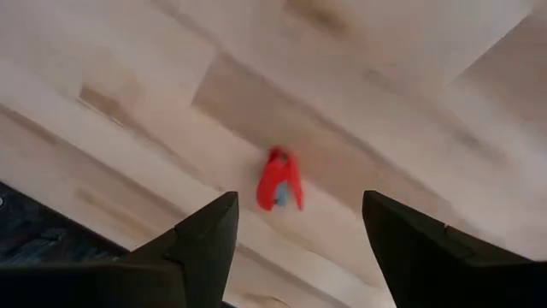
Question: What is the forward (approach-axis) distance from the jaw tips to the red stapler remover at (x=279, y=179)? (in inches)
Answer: ~2.4 in

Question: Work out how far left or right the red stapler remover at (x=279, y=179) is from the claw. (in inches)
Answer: left 0.4 in

